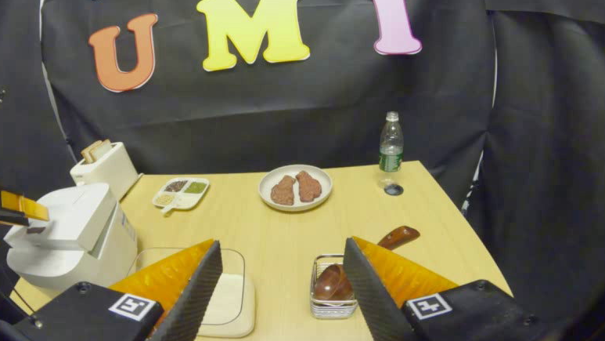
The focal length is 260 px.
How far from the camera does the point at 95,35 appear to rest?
0.550m

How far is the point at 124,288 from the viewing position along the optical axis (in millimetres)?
76

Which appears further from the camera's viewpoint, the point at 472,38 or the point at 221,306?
the point at 472,38

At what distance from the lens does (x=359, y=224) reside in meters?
0.547

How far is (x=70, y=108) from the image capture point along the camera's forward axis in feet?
2.129

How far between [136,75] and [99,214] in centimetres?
62.7

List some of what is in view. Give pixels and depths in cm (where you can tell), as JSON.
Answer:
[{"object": "wire chopstick holder", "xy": [332, 306]}, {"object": "plate", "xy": [294, 187], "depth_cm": 70.6}, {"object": "bottle", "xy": [390, 150], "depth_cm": 60.2}]

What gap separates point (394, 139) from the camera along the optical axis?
593 millimetres

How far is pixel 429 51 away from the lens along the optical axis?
2.325ft

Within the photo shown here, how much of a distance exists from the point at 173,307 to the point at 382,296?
0.268 ft

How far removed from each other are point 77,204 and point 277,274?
1.395 ft

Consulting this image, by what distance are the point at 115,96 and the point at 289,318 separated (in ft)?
3.125

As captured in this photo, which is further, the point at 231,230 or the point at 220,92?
the point at 220,92

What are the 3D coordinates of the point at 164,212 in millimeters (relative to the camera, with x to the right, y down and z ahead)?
(-366, 136, 599)

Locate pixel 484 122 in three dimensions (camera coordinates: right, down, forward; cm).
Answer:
(75.4, -19.4, 81.9)

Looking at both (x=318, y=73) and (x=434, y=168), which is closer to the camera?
(x=318, y=73)

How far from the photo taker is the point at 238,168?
2.934ft

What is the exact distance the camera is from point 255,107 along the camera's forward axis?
0.794 metres
